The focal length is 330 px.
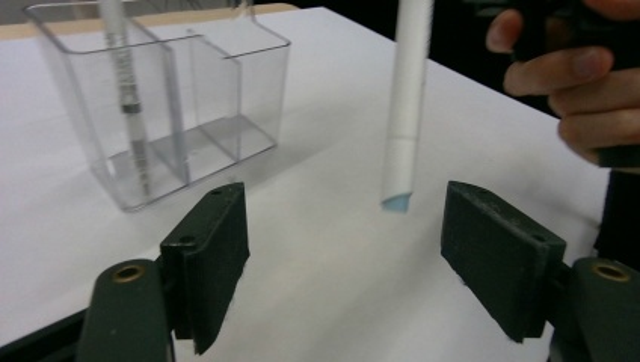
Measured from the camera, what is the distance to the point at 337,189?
0.829 feet

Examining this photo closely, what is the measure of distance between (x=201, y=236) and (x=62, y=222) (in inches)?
6.89

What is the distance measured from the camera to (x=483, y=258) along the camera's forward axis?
3.17 inches

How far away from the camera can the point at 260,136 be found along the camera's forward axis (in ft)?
0.828

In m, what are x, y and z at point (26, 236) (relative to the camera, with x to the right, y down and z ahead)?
(-0.164, 0.031, 0.181)

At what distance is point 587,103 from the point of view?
14.6 cm

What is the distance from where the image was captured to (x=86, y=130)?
16.5 centimetres

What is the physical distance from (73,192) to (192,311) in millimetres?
193

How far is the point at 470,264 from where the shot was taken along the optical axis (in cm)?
8.6

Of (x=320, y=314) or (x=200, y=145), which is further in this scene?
(x=200, y=145)

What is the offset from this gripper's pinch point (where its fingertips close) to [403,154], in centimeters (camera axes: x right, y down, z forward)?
(2.3, -1.8, 1.4)

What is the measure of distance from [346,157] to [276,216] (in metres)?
0.091

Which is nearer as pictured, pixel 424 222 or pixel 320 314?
pixel 320 314

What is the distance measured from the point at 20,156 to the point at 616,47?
0.351 metres

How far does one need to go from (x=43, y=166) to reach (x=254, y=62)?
6.28 inches

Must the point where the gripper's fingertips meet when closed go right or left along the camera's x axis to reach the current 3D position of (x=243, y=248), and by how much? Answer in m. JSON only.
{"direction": "left", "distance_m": 0.032}

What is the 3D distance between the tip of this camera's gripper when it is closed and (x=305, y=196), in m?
0.129

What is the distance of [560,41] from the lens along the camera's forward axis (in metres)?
0.169

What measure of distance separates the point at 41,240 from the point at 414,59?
0.216 m

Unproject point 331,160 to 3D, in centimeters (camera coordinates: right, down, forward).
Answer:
(0.9, -1.7, 27.7)

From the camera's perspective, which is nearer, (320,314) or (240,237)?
(240,237)

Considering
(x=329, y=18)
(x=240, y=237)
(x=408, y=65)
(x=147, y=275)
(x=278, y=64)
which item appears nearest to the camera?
(x=147, y=275)

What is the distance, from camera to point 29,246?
0.177 metres

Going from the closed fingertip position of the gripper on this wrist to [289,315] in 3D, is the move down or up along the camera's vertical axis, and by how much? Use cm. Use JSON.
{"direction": "down", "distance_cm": 6.4}

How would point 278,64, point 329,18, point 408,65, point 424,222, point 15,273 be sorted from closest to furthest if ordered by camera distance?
point 408,65 < point 15,273 < point 278,64 < point 424,222 < point 329,18

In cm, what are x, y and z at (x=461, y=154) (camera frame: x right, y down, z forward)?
(13.7, -2.6, 31.8)

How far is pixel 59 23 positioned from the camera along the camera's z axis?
0.170 meters
